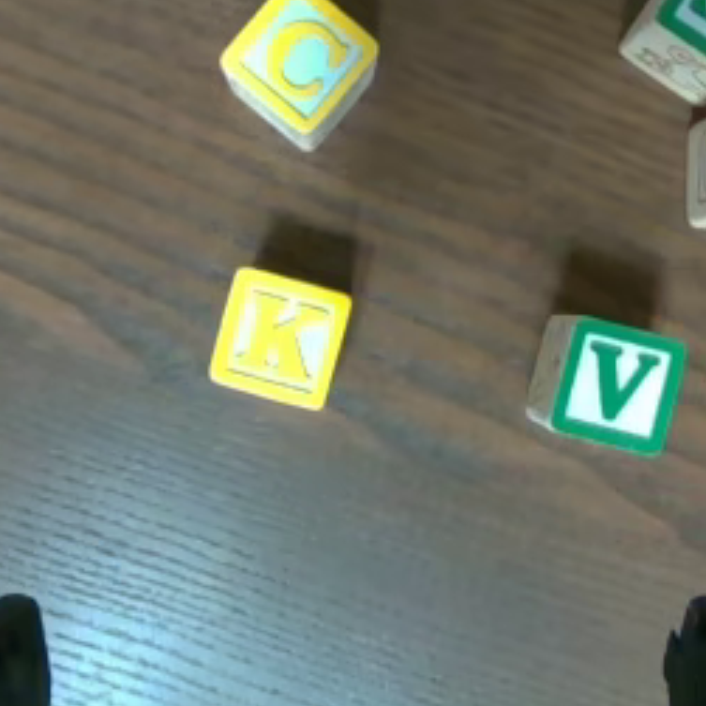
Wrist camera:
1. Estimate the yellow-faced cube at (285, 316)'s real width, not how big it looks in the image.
2.9 cm.
